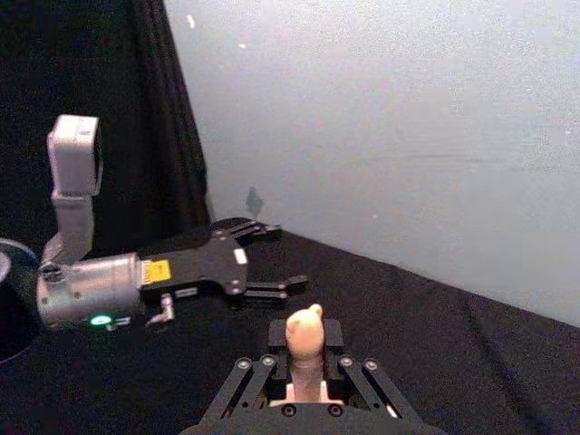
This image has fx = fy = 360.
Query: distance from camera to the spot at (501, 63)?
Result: About 37.4 cm.
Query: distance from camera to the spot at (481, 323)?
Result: About 40.9 cm.
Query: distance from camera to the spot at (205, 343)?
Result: About 45.5 cm.
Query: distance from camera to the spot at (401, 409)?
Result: About 11.0 cm.
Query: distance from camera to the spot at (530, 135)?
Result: About 37.4 cm.
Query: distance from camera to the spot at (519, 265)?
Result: About 42.2 cm.
